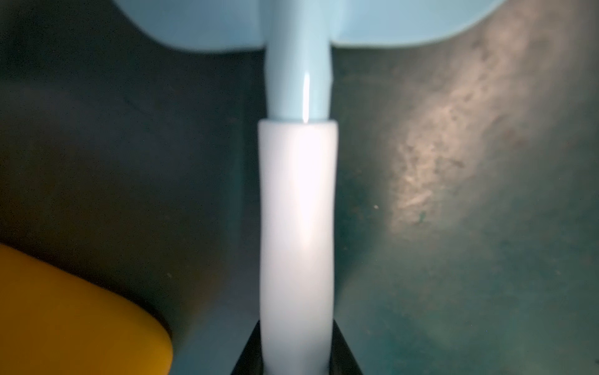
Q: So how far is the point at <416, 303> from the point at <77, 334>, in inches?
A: 5.6
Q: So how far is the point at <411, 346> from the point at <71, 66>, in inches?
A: 6.7
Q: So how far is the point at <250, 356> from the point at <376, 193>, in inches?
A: 2.6
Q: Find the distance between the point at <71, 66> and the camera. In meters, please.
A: 0.062
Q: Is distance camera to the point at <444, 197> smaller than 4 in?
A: Yes
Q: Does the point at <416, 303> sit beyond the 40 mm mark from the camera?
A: Yes
